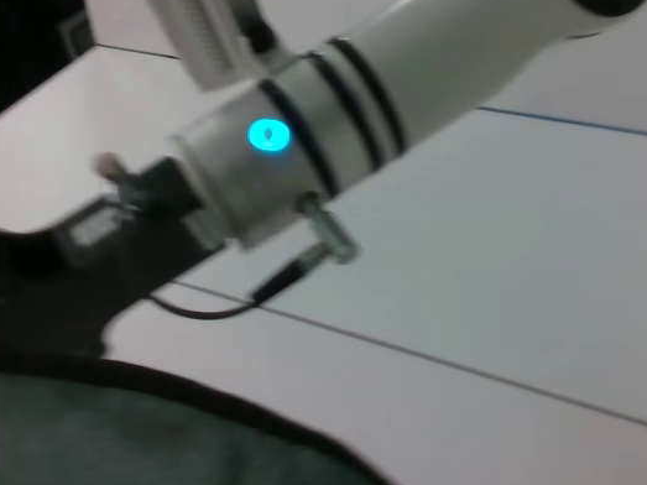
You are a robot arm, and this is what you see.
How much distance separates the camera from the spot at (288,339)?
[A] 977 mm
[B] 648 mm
[B]
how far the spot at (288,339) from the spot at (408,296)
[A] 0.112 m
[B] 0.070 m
[A]
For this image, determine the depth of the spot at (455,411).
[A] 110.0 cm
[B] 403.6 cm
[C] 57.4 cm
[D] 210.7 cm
[C]
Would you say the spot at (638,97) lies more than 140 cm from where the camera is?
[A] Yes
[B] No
[B]
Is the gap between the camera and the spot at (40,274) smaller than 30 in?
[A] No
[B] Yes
[B]
